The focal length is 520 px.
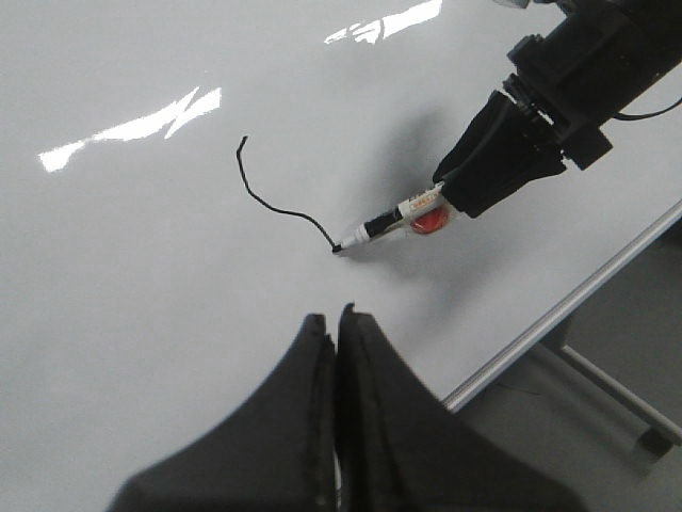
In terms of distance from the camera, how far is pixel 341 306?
0.39 meters

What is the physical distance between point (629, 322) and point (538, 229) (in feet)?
3.70

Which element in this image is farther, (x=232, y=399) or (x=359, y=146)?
(x=359, y=146)

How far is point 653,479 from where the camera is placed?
1.14m

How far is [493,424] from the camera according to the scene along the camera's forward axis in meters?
1.25

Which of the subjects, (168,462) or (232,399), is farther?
(232,399)

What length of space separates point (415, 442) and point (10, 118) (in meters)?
0.29

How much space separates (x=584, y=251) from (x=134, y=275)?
417 millimetres

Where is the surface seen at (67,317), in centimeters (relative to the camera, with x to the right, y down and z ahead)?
(-15.5, 4.8, 29.8)

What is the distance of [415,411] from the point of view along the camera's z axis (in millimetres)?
80

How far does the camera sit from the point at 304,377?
9.3 centimetres

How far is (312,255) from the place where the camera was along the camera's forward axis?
14.64 inches

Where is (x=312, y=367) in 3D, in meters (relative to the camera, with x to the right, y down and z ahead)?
(-0.005, 0.025, 0.097)

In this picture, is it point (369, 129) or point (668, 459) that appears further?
point (668, 459)

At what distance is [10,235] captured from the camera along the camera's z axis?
282 millimetres

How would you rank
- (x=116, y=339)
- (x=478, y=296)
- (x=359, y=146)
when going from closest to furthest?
(x=116, y=339), (x=359, y=146), (x=478, y=296)

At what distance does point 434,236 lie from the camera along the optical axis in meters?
0.42

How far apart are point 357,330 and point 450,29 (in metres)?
0.37

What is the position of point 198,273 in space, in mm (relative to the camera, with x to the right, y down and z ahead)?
(-91, 26, 332)

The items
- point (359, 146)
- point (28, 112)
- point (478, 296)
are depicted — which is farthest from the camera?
point (478, 296)

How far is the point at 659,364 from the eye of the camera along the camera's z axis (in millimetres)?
1319

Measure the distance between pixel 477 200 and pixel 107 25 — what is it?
245mm

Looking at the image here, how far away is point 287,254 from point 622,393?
3.822 feet
